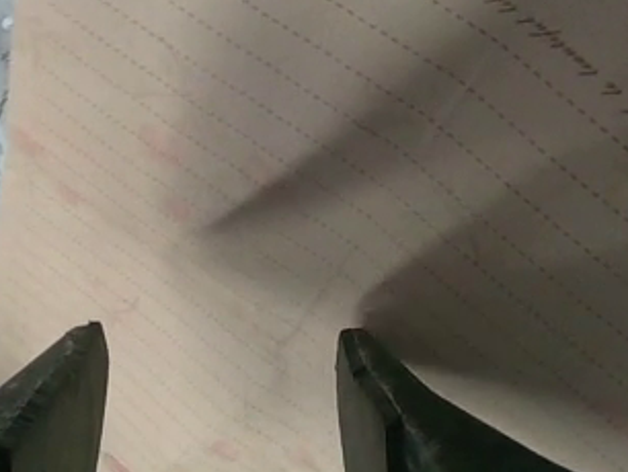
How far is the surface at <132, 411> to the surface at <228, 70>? That's roughly 0.118 metres.
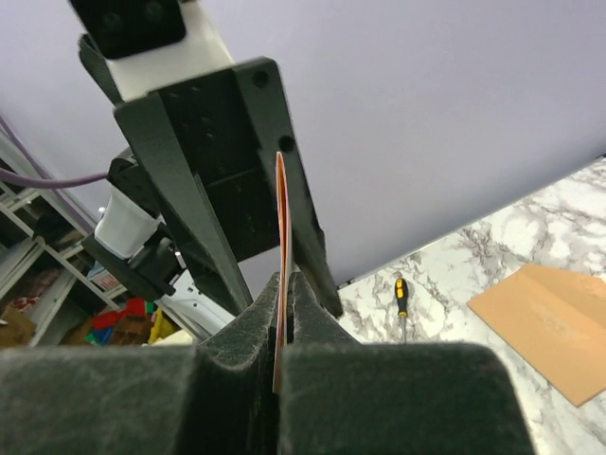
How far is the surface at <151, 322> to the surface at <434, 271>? That's roughly 2.061 metres.
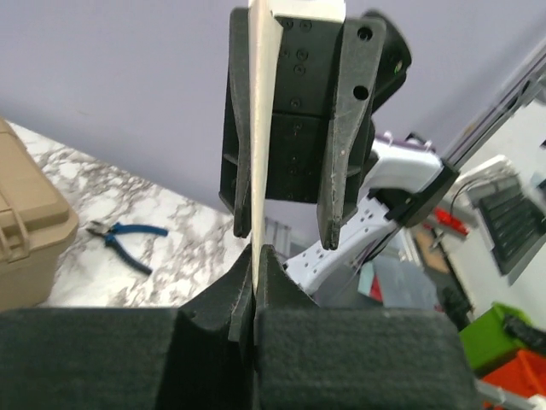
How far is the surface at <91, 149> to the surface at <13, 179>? That's roughly 0.472 metres.
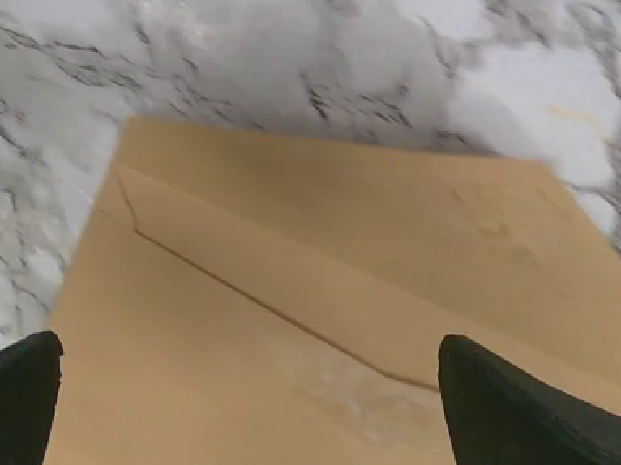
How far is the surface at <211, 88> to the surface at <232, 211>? That's roughly 0.038 metres.
